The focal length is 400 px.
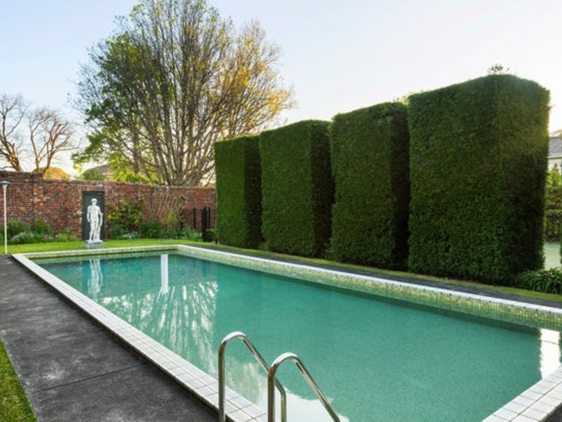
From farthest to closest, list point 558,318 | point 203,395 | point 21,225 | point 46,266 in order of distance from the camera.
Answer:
point 21,225 > point 46,266 > point 558,318 > point 203,395

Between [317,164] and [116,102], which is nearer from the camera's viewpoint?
[317,164]

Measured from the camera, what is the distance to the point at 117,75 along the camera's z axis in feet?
64.6

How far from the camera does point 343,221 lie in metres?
9.91

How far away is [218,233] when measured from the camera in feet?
46.8

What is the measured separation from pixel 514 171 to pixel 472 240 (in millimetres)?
1428

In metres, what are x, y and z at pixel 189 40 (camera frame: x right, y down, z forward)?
(-4.52, -8.39, 19.46)

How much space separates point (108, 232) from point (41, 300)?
1101 cm

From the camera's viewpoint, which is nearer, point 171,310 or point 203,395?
point 203,395

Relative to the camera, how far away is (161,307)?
6522 millimetres

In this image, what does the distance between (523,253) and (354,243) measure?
11.6 feet

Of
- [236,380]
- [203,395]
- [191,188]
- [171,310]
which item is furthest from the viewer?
[191,188]

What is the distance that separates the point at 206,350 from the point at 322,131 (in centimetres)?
768

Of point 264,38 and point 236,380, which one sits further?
point 264,38

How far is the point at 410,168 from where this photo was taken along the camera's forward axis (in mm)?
8504

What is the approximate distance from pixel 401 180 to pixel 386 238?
4.47 ft

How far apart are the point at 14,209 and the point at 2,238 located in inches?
53.5

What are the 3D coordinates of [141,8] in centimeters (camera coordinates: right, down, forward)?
(-680, -985, 1918)

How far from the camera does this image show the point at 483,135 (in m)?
7.28

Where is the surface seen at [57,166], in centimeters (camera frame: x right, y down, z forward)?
(-1573, -313, 2756)

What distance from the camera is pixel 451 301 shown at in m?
6.17

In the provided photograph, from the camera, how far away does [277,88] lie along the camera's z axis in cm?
2239

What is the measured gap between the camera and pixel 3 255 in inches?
418
